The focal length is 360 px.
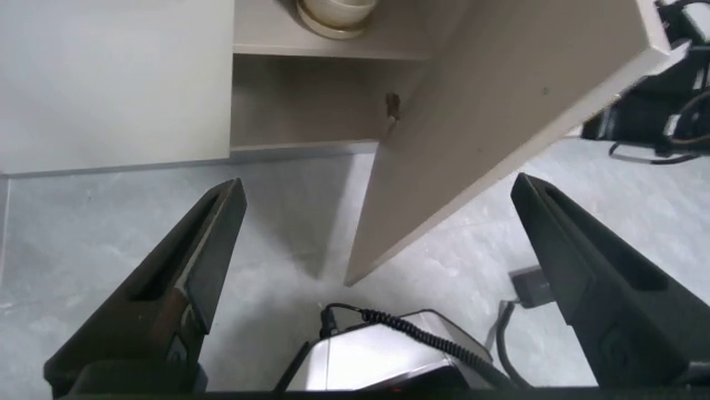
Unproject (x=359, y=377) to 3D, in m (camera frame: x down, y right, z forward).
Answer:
(0.289, 0.011, 0.595)

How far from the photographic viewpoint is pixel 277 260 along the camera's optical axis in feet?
2.79

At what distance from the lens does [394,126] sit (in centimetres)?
82.5

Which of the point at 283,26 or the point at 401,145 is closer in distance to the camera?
the point at 283,26

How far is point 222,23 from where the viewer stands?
1.625 ft

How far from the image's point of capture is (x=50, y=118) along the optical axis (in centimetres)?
55.2

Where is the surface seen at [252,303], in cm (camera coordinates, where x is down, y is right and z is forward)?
(22.4, -22.4, 79.7)

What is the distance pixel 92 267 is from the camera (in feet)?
2.37

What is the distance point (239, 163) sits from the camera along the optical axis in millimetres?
895

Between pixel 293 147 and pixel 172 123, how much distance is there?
0.872 ft

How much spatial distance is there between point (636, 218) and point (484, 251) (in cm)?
75.2

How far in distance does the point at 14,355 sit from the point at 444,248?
952 millimetres

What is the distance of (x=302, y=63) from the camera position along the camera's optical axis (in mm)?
933

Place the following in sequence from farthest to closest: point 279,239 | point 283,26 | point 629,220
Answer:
1. point 629,220
2. point 279,239
3. point 283,26

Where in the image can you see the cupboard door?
[500,122]

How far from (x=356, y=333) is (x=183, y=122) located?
48.9 centimetres

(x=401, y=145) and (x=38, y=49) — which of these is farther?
(x=401, y=145)

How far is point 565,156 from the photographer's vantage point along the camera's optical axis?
1371 millimetres
